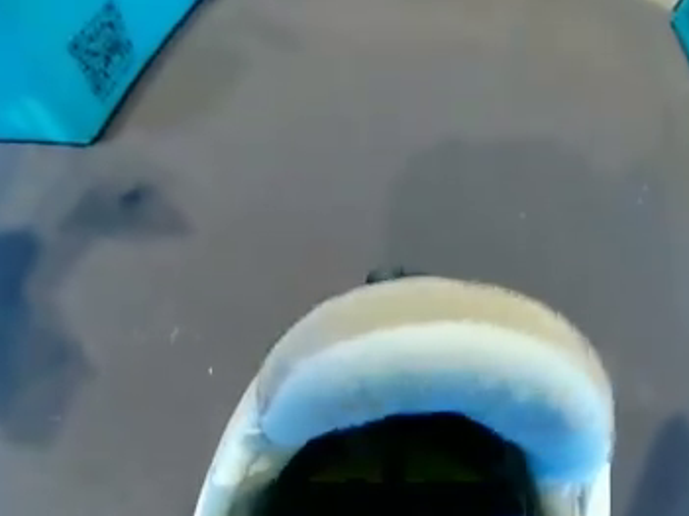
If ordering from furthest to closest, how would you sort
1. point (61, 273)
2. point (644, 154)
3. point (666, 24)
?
point (666, 24) → point (644, 154) → point (61, 273)

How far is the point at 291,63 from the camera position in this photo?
219 mm

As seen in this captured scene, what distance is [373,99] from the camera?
0.21 meters

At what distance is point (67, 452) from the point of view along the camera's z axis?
0.14 metres

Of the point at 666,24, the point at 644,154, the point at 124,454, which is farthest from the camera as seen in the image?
the point at 666,24

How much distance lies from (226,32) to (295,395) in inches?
10.22

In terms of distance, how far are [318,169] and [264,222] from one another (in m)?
0.04

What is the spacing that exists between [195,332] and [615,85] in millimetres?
292

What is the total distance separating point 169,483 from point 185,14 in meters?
0.28

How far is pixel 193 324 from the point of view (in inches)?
6.36

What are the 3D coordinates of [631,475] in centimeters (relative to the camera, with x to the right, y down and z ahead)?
(12.3, 9.5, 13.0)

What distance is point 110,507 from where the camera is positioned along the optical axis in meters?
0.13

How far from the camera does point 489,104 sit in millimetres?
206

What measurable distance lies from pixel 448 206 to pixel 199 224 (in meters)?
0.11

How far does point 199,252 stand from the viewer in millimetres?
174

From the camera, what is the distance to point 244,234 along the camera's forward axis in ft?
0.58

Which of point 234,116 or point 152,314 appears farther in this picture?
point 234,116

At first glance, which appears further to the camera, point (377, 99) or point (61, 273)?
point (377, 99)

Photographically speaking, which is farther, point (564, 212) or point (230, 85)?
point (230, 85)

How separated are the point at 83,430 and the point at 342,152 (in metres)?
0.17

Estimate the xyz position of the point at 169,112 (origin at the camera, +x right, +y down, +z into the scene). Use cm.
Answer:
(-9.9, -8.1, 20.7)

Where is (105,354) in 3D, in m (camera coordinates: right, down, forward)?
(-0.107, 0.040, 0.157)

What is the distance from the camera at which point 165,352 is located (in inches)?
6.18
